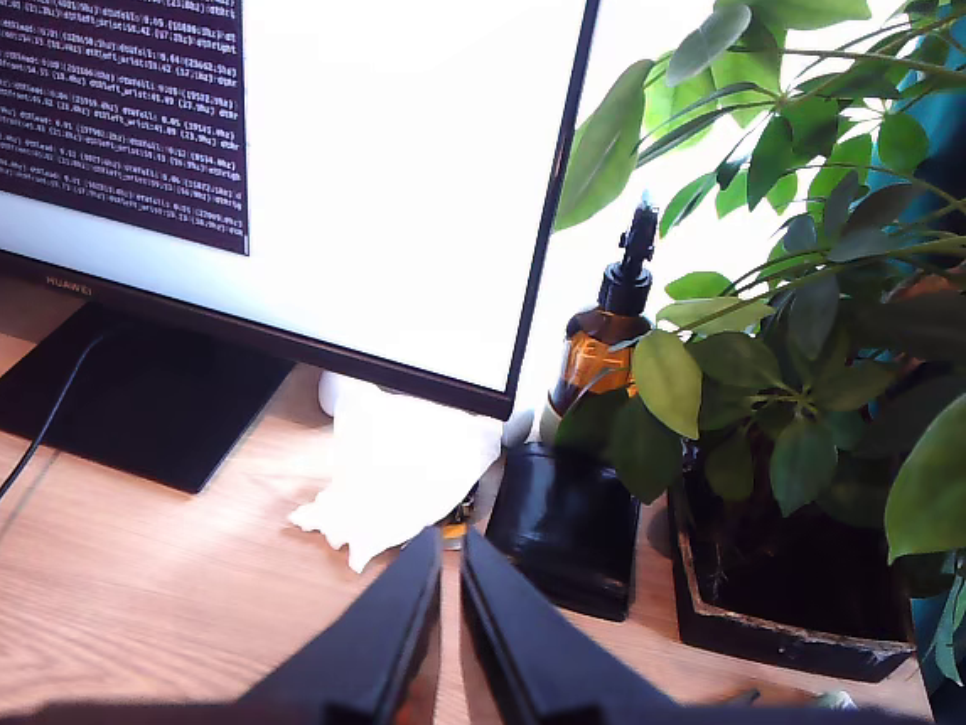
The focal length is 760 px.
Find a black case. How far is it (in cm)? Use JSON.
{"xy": [563, 520], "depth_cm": 48.1}
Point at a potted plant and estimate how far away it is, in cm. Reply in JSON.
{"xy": [794, 413], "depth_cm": 33.5}
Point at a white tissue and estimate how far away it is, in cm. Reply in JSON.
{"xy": [413, 456], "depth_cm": 47.9}
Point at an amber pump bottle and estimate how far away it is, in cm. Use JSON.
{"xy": [597, 366], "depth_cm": 47.9}
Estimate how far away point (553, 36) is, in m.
0.31
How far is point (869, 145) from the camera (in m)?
0.43
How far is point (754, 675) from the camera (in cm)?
43.8
